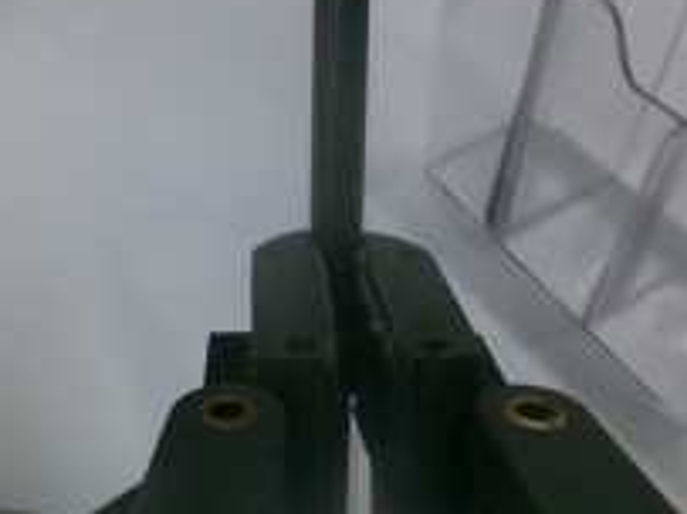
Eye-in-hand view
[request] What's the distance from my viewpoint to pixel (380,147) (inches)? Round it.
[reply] ~11 inches.
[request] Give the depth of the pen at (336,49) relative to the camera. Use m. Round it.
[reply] ~0.09 meters.
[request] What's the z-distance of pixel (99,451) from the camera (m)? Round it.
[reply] ~0.21 meters.
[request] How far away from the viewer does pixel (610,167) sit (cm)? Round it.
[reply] ~19 centimeters.
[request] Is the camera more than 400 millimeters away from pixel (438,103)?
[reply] No.
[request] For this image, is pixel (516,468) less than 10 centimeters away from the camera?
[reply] Yes.
